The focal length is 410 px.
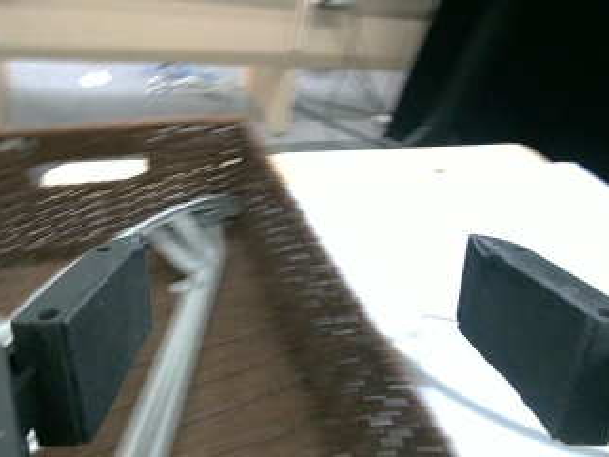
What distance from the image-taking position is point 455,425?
31.4 centimetres

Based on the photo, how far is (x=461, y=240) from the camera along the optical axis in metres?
0.492

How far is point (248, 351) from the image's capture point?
31.8 cm

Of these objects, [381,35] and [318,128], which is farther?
[318,128]

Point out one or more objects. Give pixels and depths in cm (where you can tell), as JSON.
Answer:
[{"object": "hangers", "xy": [183, 334]}, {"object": "basket wall", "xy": [326, 315], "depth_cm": 26.5}]

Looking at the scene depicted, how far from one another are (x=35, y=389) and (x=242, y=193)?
32.5cm

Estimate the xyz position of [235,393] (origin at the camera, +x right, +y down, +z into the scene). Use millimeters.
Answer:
(-50, 118, 291)

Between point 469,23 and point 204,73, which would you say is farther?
point 204,73

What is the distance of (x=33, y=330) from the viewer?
6.1 cm

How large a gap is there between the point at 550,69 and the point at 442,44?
1.165ft

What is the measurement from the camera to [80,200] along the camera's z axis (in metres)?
0.330

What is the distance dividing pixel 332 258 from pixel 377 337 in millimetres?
57

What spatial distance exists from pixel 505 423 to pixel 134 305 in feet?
1.085

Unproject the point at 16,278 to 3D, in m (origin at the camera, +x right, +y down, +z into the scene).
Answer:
(-0.234, 0.041, 0.316)

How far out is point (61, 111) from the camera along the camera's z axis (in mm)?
1709

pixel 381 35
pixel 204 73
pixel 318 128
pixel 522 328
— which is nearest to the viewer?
pixel 522 328

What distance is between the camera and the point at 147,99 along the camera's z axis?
76.30 inches

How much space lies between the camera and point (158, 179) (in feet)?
1.152
